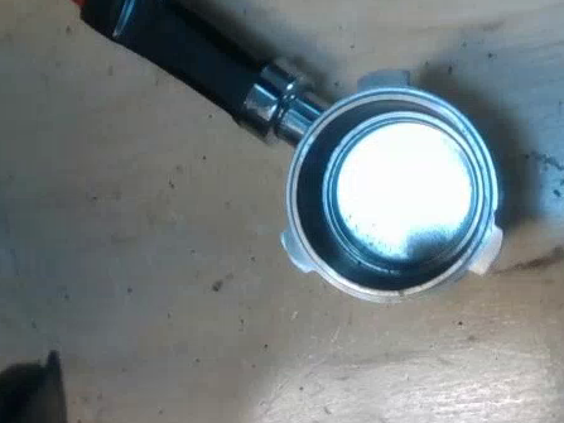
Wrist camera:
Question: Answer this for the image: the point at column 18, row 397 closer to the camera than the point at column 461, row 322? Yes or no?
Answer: yes

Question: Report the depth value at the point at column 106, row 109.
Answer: 302 mm

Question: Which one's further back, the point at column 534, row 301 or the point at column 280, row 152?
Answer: the point at column 280, row 152

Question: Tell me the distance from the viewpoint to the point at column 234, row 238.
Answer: 279 mm

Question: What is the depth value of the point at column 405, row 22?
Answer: 243 mm

